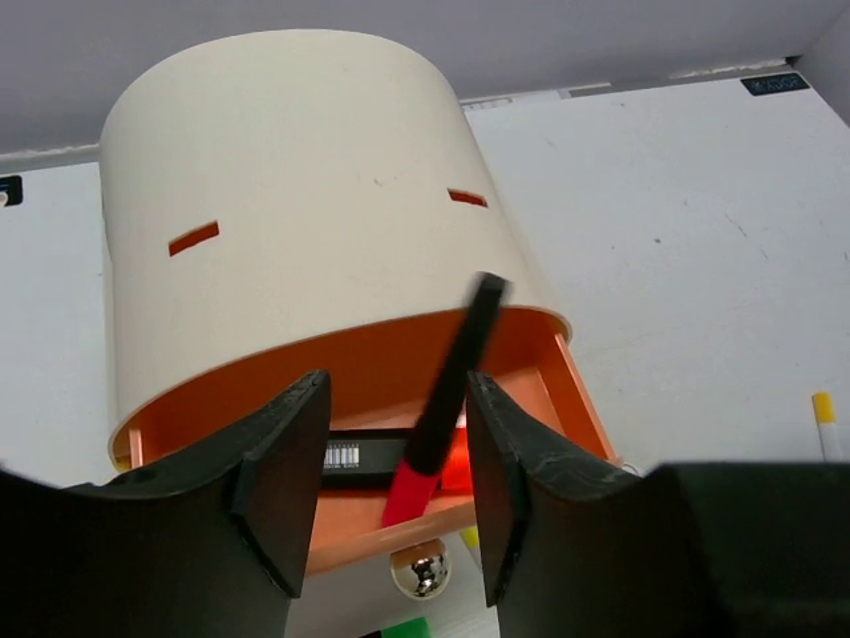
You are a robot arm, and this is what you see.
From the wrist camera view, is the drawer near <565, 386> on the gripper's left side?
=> no
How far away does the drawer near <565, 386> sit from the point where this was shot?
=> 248 mm
